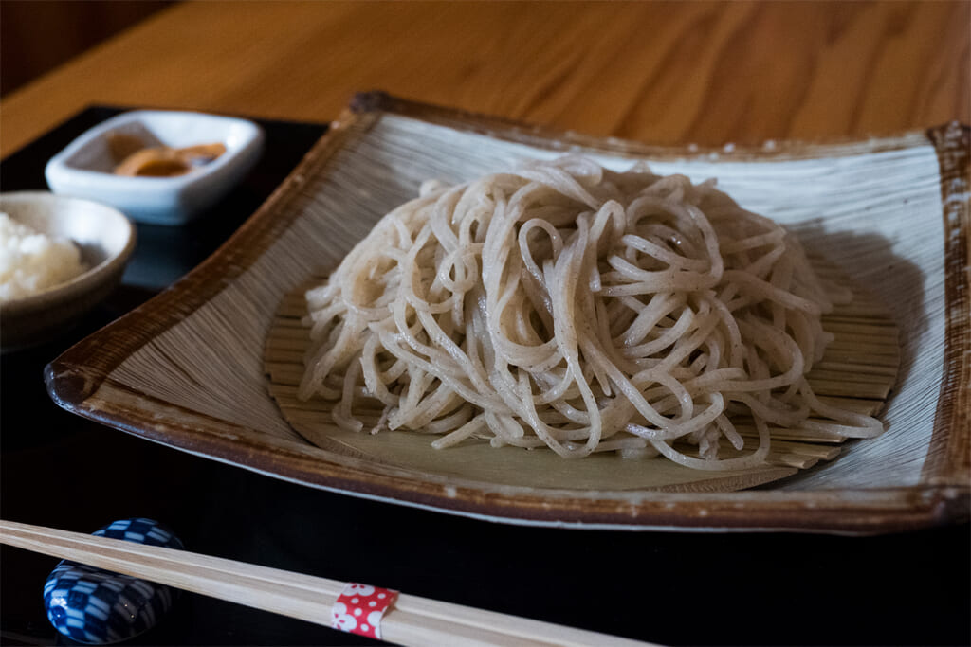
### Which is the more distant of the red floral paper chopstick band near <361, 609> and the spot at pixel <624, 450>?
The spot at pixel <624, 450> is more distant.

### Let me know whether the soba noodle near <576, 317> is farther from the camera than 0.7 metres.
no

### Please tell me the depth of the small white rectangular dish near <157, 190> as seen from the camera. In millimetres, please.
I'd estimate 472 millimetres.

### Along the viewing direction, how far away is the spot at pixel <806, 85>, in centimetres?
Estimated at 66.8 centimetres.

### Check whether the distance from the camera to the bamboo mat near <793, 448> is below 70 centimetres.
yes

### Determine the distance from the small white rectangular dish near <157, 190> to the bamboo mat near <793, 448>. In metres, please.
They're about 0.239 metres apart.

